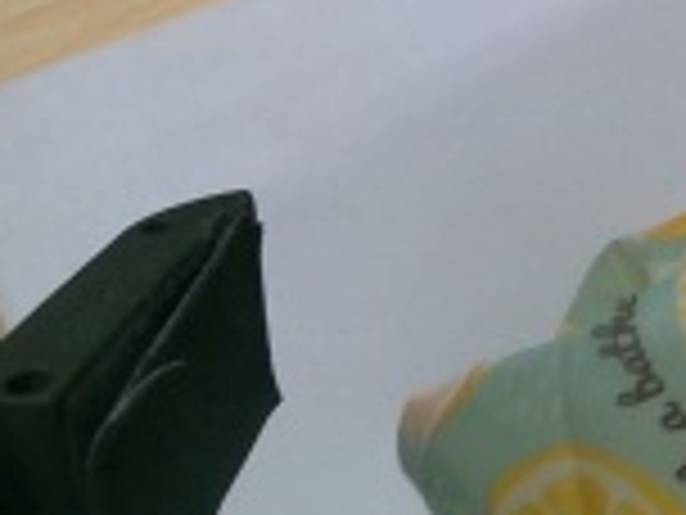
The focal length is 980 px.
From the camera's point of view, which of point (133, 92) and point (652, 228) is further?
point (133, 92)

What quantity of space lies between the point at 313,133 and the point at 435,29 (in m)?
0.065

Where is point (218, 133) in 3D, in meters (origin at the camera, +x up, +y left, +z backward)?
(0.048, 0.046, -0.390)

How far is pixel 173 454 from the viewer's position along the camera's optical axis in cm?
8.5

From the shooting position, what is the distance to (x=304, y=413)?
33.6cm

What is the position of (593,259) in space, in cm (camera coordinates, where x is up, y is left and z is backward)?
(-0.1, -8.5, -32.4)

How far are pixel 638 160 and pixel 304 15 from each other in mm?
150

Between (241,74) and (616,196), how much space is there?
15.7 cm

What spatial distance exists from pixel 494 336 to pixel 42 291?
16.2 cm

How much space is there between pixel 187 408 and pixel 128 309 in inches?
0.43

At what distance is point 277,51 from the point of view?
0.402 meters

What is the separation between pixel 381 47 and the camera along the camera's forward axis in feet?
1.288

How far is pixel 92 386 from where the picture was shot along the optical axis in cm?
7.5

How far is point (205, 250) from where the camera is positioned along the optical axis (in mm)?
94

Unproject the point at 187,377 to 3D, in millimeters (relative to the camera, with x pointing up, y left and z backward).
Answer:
(-10, 12, -87)

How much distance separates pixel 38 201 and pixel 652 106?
0.233 meters

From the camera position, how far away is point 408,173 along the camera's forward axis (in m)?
0.366

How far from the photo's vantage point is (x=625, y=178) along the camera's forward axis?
0.348 metres

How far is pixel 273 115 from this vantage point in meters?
0.389
